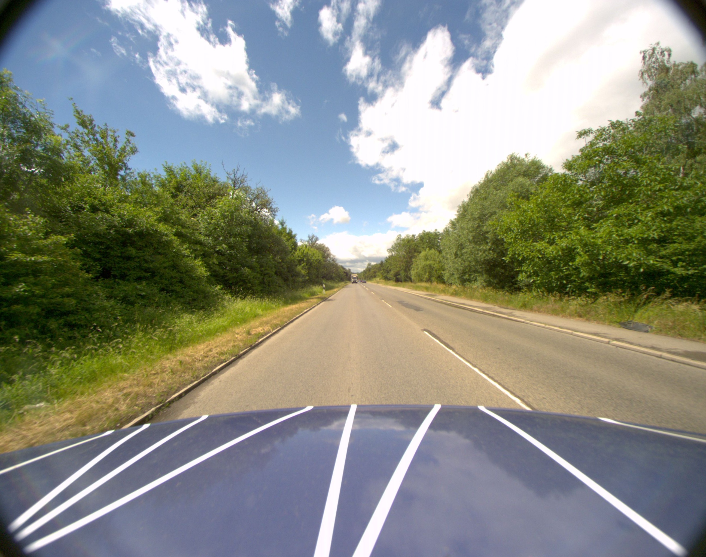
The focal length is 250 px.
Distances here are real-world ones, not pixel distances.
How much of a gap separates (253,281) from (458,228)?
1782 centimetres

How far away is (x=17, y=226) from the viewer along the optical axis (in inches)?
215

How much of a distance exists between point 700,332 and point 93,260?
16722mm

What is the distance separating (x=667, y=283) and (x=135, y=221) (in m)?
19.1

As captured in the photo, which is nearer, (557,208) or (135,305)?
(135,305)

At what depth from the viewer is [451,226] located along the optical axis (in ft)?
82.8

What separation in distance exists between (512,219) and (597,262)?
4.26 metres

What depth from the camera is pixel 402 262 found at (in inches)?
2341

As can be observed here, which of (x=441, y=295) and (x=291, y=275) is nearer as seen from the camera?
(x=441, y=295)

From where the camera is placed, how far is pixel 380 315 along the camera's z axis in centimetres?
1098

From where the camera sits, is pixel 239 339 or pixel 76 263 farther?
pixel 76 263

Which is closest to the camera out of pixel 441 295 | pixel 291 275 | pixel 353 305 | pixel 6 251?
pixel 6 251

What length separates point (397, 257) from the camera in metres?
64.3

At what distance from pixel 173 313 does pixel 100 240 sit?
312 cm

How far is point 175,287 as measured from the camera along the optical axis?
10.1 m

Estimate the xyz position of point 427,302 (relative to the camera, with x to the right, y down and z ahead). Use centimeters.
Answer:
(526, 152, 1785)

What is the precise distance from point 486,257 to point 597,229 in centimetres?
716

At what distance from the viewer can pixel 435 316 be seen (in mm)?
10677

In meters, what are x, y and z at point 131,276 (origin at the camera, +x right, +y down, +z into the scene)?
(-7.71, -0.16, 8.58)

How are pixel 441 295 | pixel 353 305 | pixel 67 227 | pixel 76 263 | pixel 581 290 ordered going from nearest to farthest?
pixel 76 263
pixel 67 227
pixel 581 290
pixel 353 305
pixel 441 295

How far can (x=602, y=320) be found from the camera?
841 cm

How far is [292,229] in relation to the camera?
37.7 metres

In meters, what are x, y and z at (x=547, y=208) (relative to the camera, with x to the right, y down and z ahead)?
(8.93, -3.35, 11.47)
